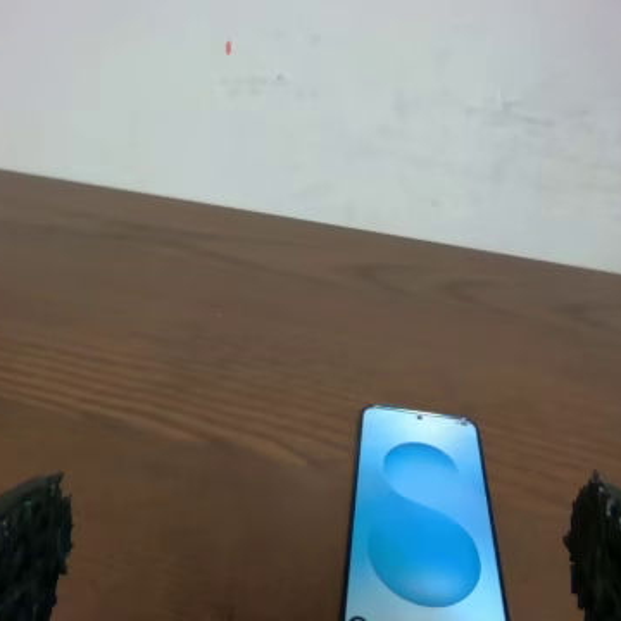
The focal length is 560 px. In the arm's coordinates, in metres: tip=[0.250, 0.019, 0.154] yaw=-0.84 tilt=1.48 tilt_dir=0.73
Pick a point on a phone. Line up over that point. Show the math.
Phone: at (421, 571)
Going straight down, the gripper lands: below the image
Gap right in the image ≈ 0.065 m
Gap up in the image ≈ 0.099 m
Image right, in the arm's axes = (cos(yaw), sin(yaw)) = (cos(-0.84), sin(-0.84)) = (0.667, -0.745)
Image up, in the arm's axes = (-sin(yaw), cos(yaw)) = (0.745, 0.667)
Move = gap right × image right + gap up × image up = 0.065 × (0.667, -0.745) + 0.099 × (0.745, 0.667) = (0.117, 0.018) m
Target = tip + move = (0.250, 0.019) + (0.117, 0.018) = (0.367, 0.037) m
Length of the move = √(0.117² + 0.018²) = 0.118 m
Lined up before the move (within 0.02 m)? 0.118 ≥ 0.02, so no
